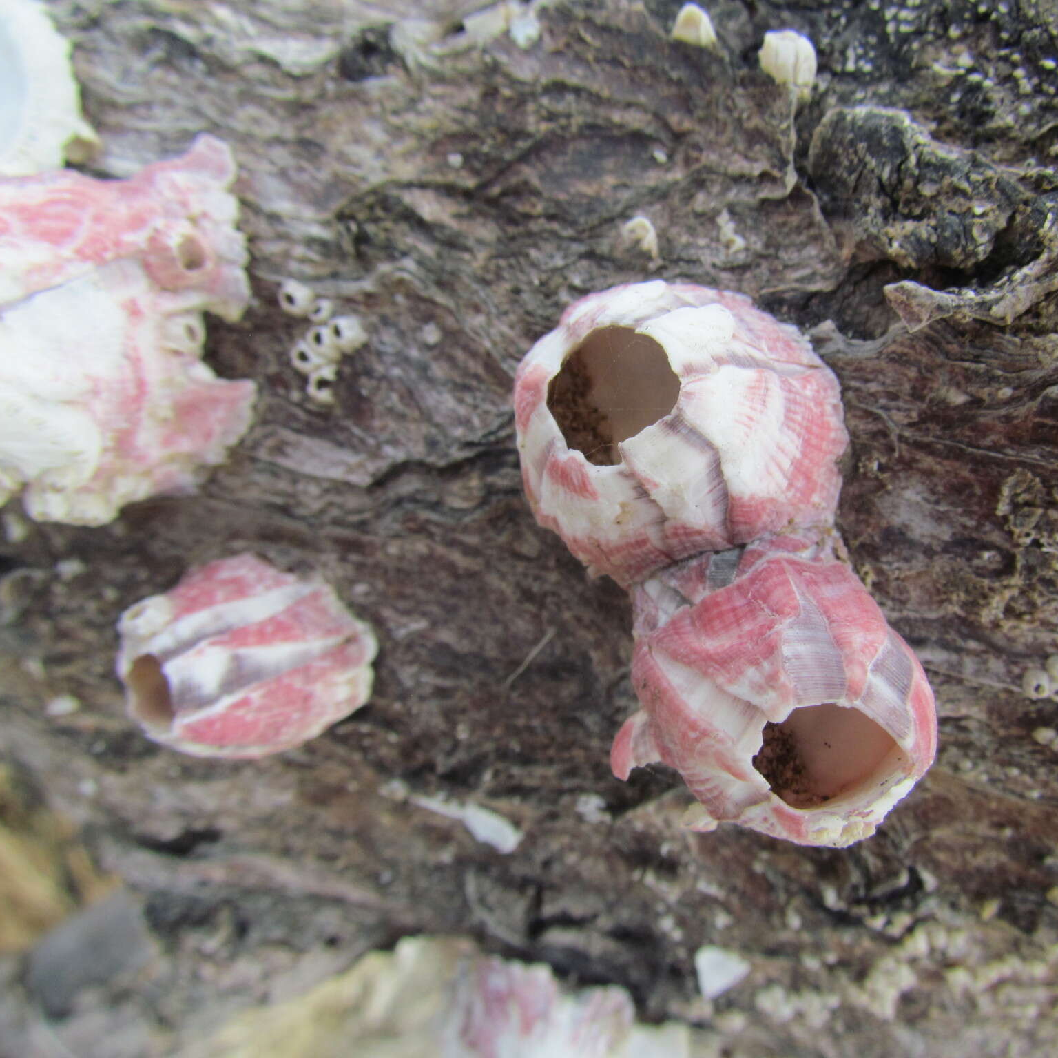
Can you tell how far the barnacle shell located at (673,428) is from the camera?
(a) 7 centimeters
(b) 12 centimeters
a
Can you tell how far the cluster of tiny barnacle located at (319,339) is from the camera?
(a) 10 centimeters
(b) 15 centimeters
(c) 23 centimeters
a
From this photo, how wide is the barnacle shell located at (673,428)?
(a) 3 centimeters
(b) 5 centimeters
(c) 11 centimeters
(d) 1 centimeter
a
